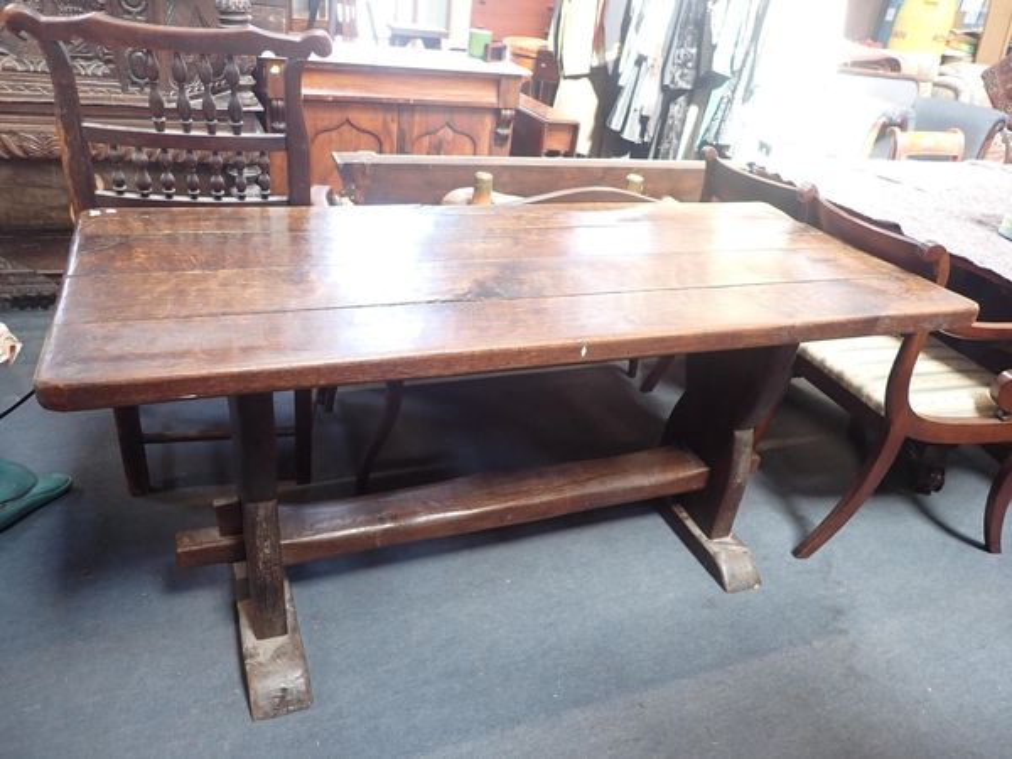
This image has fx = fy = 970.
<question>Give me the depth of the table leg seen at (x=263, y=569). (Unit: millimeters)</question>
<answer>Approximately 1777 mm.</answer>
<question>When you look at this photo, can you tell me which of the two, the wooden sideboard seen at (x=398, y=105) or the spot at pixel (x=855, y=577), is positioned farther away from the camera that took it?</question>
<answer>The wooden sideboard seen at (x=398, y=105).</answer>
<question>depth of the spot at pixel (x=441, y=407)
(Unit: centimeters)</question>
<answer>Approximately 266.9 cm.</answer>
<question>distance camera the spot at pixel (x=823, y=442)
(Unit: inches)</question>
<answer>Approximately 105.8 in.</answer>
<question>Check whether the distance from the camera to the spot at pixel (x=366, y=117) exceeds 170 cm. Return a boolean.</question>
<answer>True</answer>
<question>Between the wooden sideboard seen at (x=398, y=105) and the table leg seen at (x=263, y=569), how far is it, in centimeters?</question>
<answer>Approximately 205.1 cm.</answer>
